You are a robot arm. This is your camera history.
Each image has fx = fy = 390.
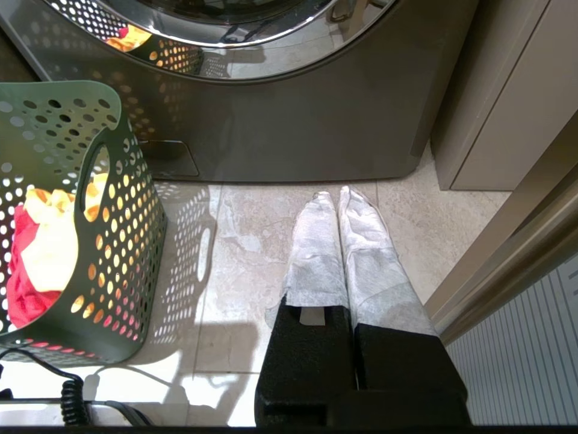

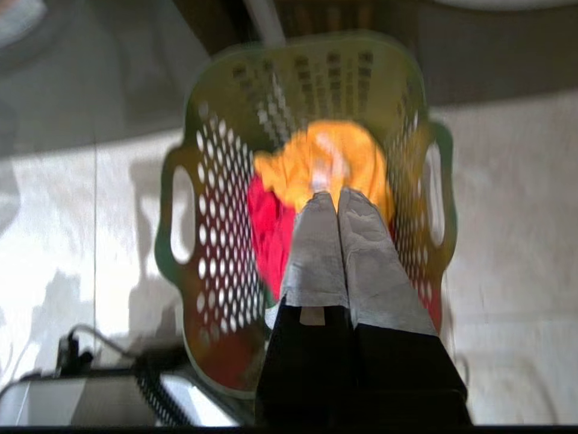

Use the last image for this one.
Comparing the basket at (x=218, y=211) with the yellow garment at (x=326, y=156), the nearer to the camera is the basket.
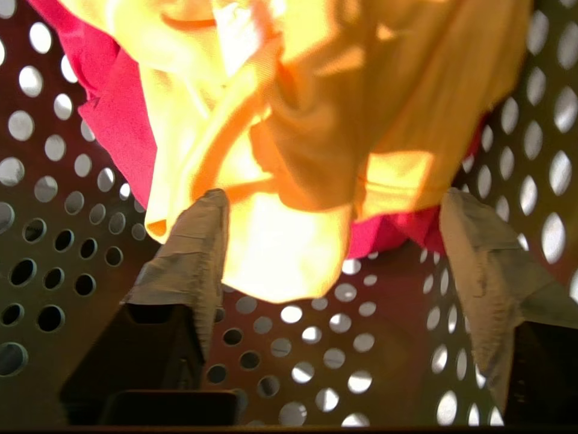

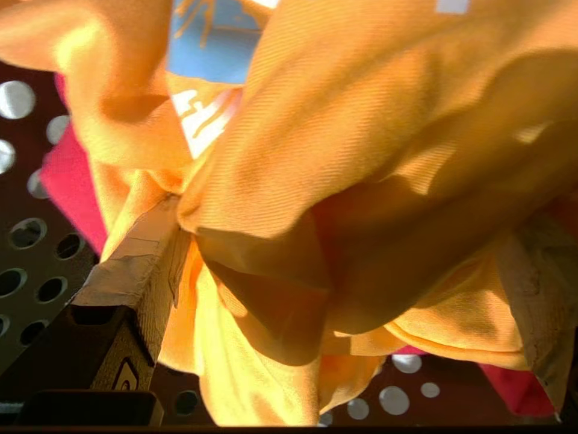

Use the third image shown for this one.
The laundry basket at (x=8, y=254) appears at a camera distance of 22cm.
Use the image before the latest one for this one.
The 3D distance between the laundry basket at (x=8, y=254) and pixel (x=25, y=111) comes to 8cm.
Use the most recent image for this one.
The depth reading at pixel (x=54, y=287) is 21cm.
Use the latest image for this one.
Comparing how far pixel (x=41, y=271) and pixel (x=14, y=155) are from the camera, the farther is pixel (x=41, y=271).
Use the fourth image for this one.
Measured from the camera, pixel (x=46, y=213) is 19cm away.
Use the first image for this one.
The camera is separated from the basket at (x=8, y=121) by 64cm.
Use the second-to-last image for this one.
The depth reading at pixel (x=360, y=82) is 15cm.
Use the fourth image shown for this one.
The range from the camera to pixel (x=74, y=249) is 21cm.
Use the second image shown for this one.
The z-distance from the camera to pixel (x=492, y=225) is 67cm.
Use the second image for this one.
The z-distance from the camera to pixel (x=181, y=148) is 43cm.
